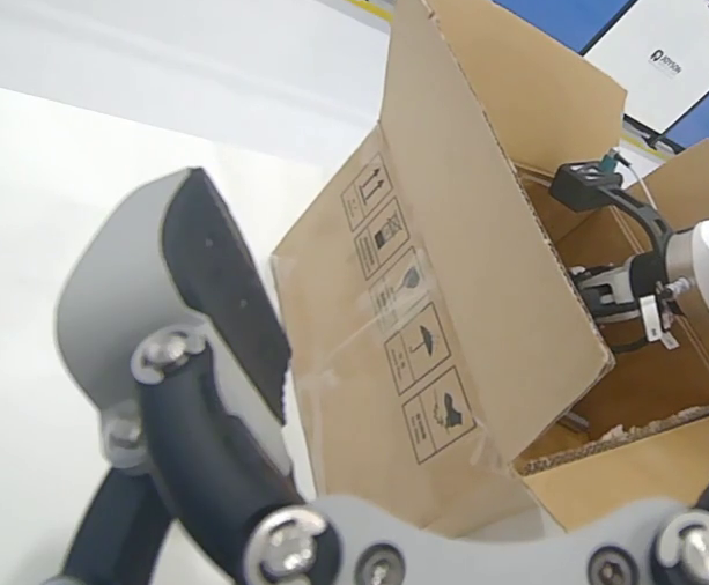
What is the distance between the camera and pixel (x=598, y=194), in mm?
408
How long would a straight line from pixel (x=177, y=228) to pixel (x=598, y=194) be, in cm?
38.4
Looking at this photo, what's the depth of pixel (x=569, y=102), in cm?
46.5
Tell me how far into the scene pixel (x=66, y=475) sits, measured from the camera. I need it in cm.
33.6
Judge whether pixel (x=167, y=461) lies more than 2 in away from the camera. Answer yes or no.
Yes
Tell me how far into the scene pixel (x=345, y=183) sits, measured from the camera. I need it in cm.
38.4
